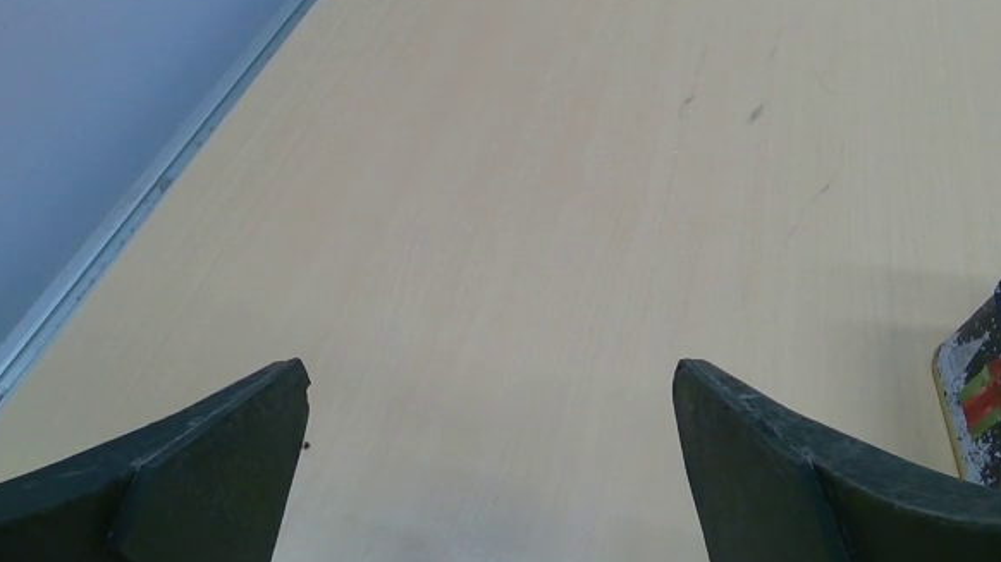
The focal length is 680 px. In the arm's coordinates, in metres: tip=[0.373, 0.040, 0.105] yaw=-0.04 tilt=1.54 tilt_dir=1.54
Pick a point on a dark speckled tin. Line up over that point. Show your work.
Dark speckled tin: pixel (996, 372)
Where the gripper would land: (502, 516)
Error right in the image: about 0.160 m
Error up in the image: about 0.033 m
Image right, in the arm's axes = (cos(yaw), sin(yaw)) = (cos(-0.04), sin(-0.04)) = (0.999, -0.040)
Image up, in the arm's axes = (-sin(yaw), cos(yaw)) = (0.040, 0.999)
Move = error right * image right + error up * image up = 0.160 * (0.999, -0.040) + 0.033 * (0.040, 0.999) = (0.161, 0.027) m
New position = tip + move = (0.373, 0.040) + (0.161, 0.027) = (0.534, 0.067) m
Length of the move = sqrt(0.161^2 + 0.027^2) = 0.163 m
Already lined up (within 0.02 m)? 0.163 >= 0.02, so no
